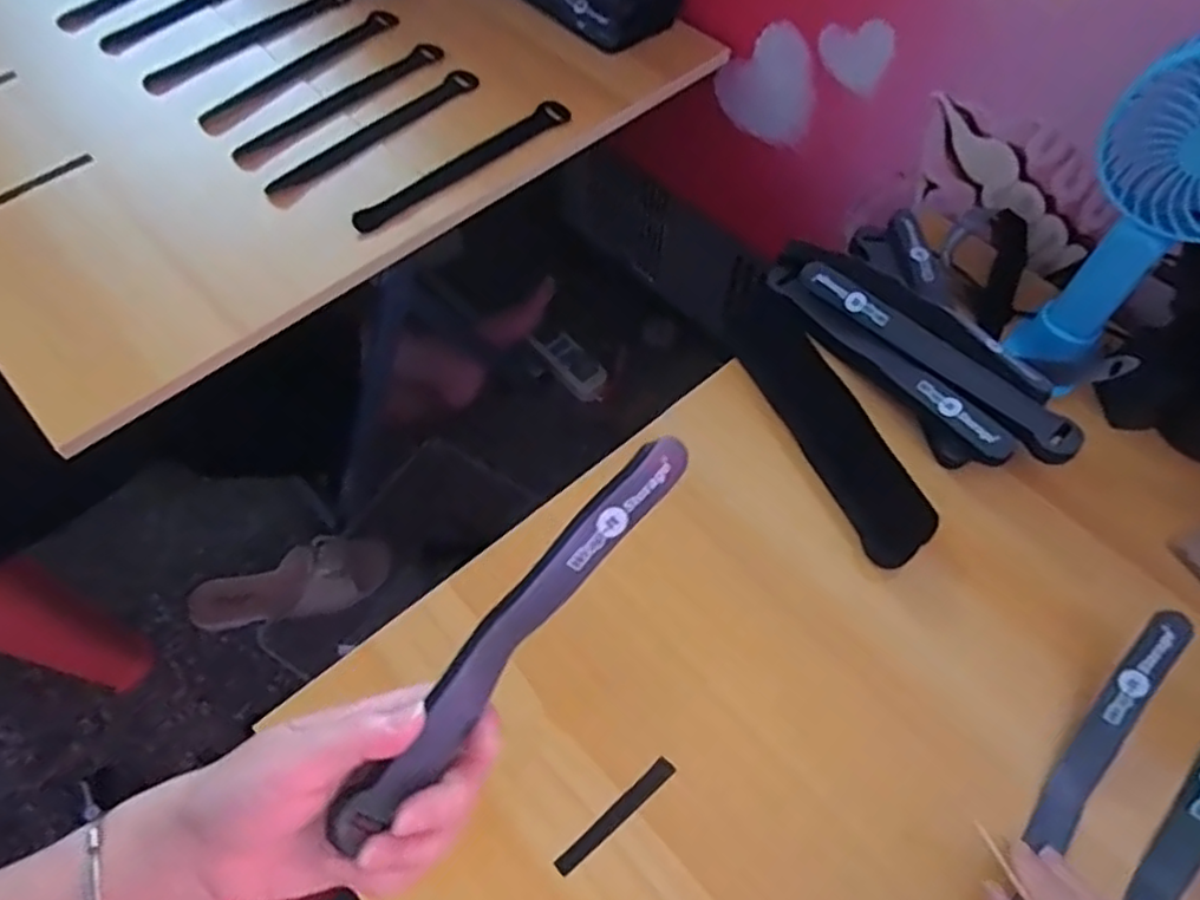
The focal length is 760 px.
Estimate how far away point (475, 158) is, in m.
0.569
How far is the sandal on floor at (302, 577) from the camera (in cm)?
90.0
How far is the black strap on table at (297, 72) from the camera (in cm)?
63.7
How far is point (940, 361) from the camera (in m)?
0.482
